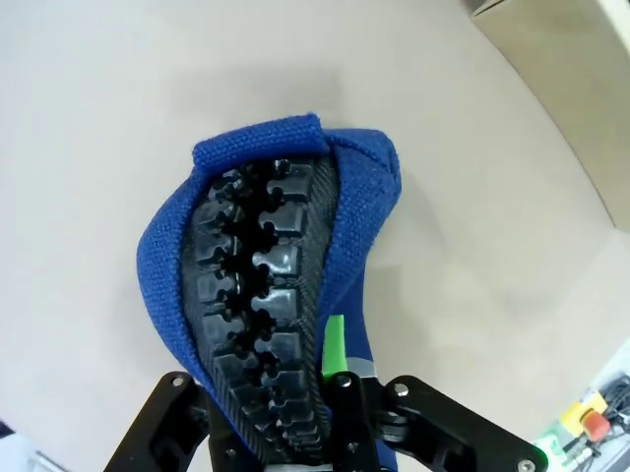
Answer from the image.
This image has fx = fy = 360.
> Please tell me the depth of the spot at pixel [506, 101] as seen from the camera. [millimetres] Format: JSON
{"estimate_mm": 162}
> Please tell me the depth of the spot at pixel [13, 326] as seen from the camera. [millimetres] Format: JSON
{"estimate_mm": 177}
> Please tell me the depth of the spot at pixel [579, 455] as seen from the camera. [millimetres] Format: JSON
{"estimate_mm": 408}
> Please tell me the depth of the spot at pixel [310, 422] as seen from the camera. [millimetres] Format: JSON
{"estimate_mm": 78}
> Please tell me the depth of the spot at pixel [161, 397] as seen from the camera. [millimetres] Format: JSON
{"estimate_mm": 96}
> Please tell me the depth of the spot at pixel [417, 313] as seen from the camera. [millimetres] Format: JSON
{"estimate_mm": 196}
